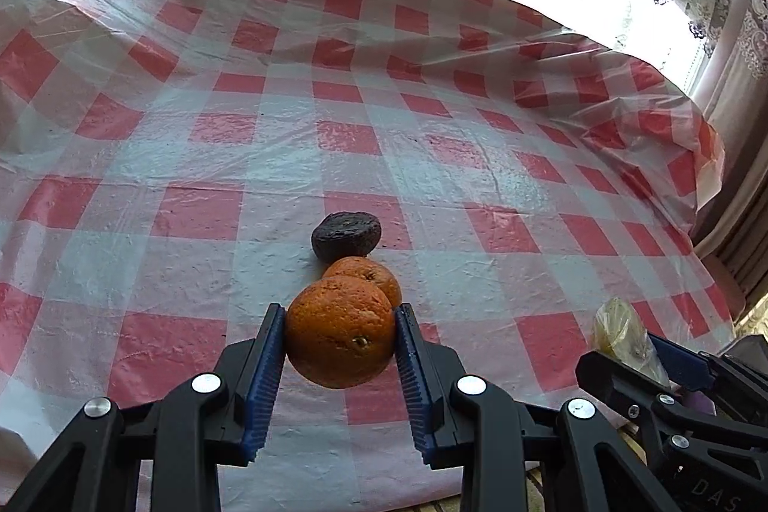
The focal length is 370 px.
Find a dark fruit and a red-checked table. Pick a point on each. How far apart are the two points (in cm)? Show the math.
Dark fruit: at (346, 236), depth ≈ 19.9 cm
Red-checked table: at (219, 139), depth ≈ 29.9 cm
Offset across the image ≈ 13.3 cm
Depth offset = 29.9 − 19.9 = 10.0 cm
Straight-line distance = √(offset across the image² + depth offset²) = √(13.3² + 10.0²) = 16.6 cm
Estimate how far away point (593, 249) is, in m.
0.285
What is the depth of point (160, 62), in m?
0.350
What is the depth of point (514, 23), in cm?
54.7
